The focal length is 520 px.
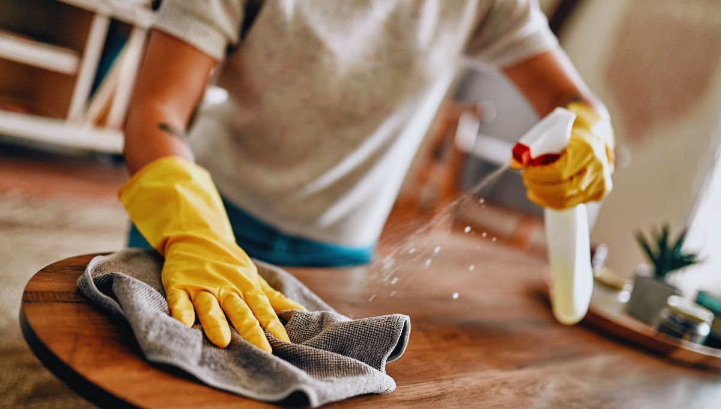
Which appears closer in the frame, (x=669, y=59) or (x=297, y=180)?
(x=297, y=180)

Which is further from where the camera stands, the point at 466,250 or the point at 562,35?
the point at 562,35

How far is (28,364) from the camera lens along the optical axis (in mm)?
1156

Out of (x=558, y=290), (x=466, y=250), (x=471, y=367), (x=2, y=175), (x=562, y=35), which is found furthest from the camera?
(x=562, y=35)

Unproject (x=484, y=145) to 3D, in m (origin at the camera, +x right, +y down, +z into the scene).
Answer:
(0.86, -0.41, 3.57)

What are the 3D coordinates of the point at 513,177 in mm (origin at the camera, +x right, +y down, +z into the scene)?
(919, -161, 3100)

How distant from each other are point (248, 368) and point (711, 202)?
2.98m

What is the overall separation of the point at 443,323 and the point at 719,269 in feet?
8.28

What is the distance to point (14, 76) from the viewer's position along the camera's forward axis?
2662 millimetres

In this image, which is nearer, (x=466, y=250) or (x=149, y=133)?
(x=149, y=133)

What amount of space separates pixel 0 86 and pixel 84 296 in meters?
2.73

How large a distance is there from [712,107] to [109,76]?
3205 millimetres

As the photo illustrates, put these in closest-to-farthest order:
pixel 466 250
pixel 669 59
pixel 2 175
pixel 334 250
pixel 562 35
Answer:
pixel 334 250, pixel 466 250, pixel 2 175, pixel 669 59, pixel 562 35

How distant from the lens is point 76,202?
2.28m

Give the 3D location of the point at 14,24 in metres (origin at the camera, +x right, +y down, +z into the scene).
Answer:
(-1.76, -0.92, 2.62)

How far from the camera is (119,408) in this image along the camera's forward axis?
1.27 ft

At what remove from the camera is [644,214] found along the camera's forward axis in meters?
3.05

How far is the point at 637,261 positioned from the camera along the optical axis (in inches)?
119

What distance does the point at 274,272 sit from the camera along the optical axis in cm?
69

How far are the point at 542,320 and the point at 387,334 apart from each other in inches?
23.2

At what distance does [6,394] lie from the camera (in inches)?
40.7

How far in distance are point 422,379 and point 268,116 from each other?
0.58 meters

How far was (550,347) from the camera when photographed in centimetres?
87
